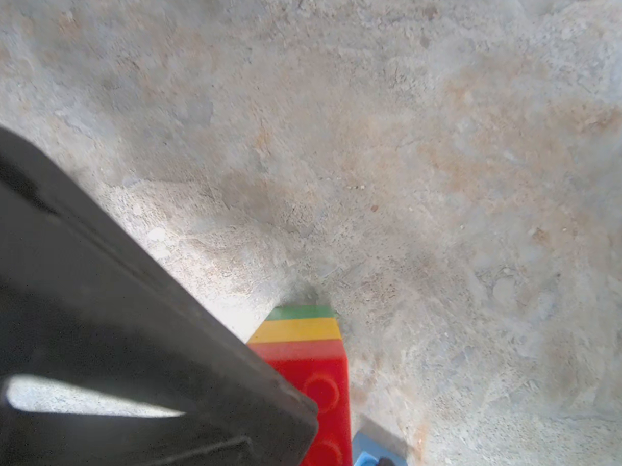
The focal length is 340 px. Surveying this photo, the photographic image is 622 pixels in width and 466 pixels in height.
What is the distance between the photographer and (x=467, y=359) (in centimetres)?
18.2

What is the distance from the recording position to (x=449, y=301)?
184mm

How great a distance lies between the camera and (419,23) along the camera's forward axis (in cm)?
19.2

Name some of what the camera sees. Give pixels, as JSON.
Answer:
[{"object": "lego tower", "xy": [305, 361]}]

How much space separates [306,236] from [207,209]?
55 millimetres

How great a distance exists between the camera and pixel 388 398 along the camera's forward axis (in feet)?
0.595

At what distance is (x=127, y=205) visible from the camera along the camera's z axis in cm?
18.9

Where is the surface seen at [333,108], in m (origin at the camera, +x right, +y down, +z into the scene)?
(0.012, -0.060, 0.190)

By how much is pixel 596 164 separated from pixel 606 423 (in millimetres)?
131

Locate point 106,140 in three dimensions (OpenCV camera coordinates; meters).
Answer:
(-0.111, -0.046, 0.191)

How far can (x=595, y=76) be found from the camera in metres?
0.190

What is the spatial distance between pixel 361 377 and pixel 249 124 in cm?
14.1

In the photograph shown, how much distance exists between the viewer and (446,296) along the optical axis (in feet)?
0.604

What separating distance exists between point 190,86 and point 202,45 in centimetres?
2.1

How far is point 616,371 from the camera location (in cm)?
18.1
